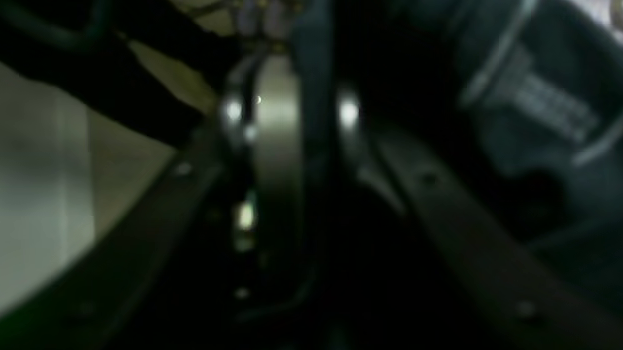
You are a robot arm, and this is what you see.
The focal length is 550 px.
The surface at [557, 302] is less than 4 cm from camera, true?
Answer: No.
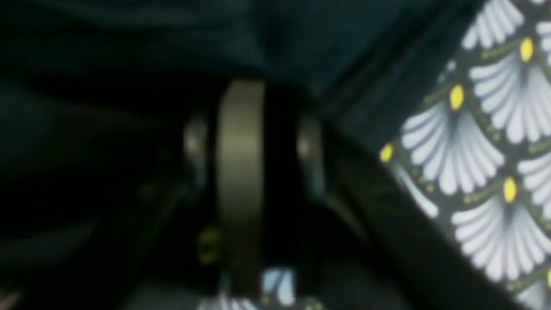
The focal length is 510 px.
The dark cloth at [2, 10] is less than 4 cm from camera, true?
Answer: No.
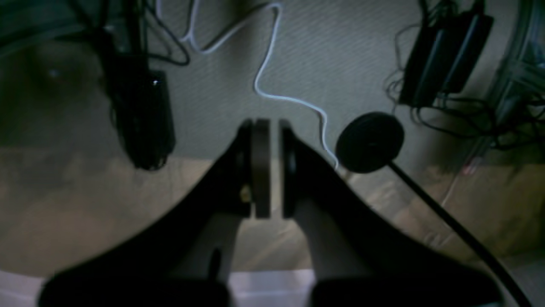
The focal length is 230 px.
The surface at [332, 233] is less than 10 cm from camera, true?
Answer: Yes.
